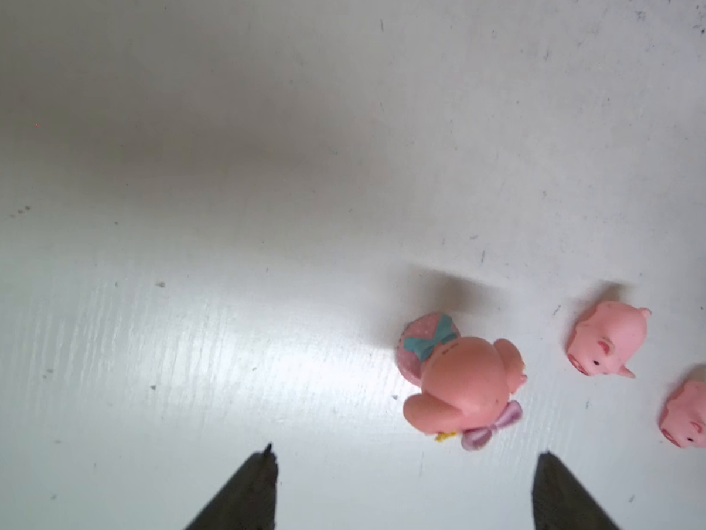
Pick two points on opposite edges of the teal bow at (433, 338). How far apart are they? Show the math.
True span ≈ 2.4 cm
Endpoints: (412, 352), (452, 326)
Span in the image = √((452 − 412)² + (352 − 326)²) = 48 px
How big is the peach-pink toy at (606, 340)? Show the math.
True span ≈ 4.1 cm
Endpoints: (598, 374), (616, 301)
Span in the image = √((616 − 598)² + (374 − 301)²) = 75 px
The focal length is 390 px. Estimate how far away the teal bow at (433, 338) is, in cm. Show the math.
Distance from the camera = focal length × true span ÷ span in the image = 390 × 2.4 ÷ 48 = 19.5 cm
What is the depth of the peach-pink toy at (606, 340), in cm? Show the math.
Distance from the camera = focal length × true span ÷ span in the image = 390 × 4.1 ÷ 75 = 21.3 cm
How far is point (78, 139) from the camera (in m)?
0.153
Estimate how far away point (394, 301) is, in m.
0.202
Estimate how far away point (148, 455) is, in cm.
17.8
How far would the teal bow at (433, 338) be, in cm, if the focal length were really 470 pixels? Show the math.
Distance from the camera = focal length × true span ÷ span in the image = 470 × 2.4 ÷ 48 = 23.5 cm
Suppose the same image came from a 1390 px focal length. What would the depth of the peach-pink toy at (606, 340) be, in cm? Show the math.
Distance from the camera = focal length × true span ÷ span in the image = 1390 × 4.1 ÷ 75 = 76.0 cm
